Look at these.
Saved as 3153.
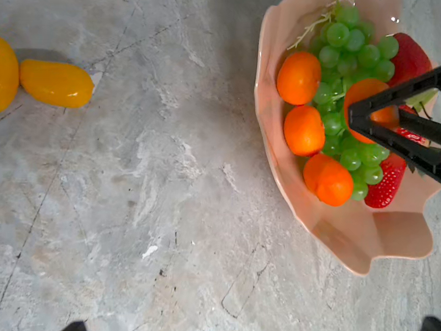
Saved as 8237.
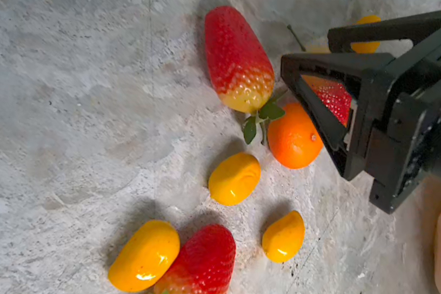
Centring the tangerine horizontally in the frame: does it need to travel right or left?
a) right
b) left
b
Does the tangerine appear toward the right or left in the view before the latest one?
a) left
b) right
b
